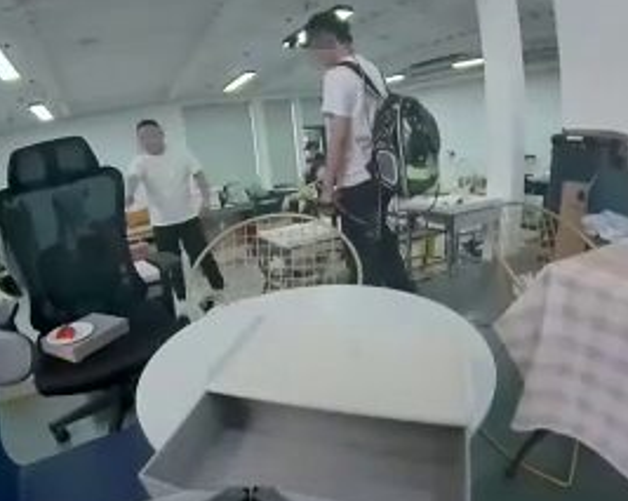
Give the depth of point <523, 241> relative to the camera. 3.2 m
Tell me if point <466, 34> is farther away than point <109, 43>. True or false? true
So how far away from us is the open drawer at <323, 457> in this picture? 0.3 m
